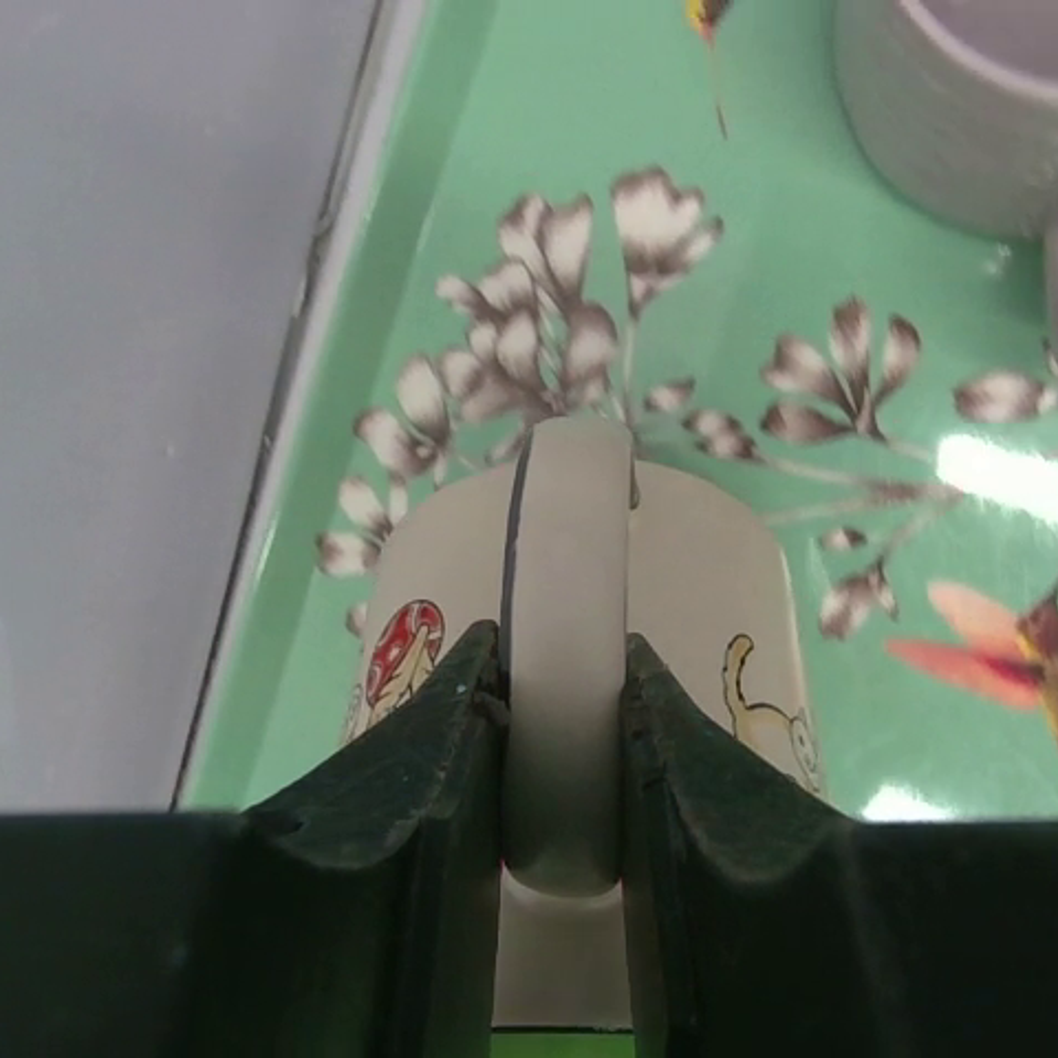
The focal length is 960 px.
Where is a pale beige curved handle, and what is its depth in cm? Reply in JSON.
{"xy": [569, 494], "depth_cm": 13.5}
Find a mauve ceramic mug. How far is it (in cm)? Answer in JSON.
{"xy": [1050, 115], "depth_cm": 15.8}
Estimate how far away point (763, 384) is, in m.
0.256
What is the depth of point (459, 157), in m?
0.274
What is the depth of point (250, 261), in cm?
31.4
